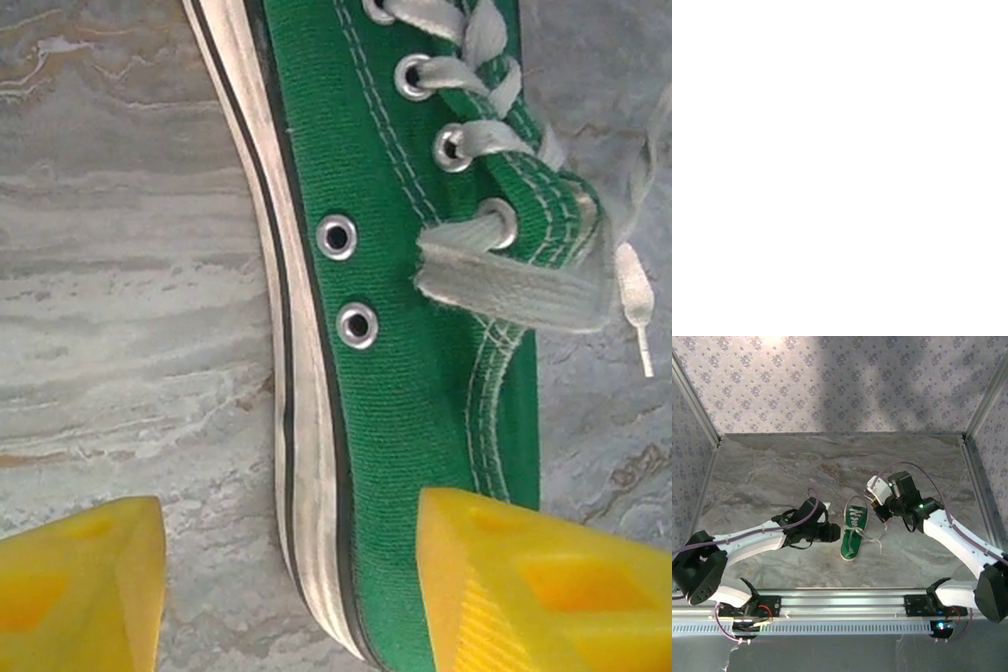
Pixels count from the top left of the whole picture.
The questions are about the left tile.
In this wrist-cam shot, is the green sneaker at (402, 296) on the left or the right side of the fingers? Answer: right
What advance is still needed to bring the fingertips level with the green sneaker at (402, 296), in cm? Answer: 4.5 cm
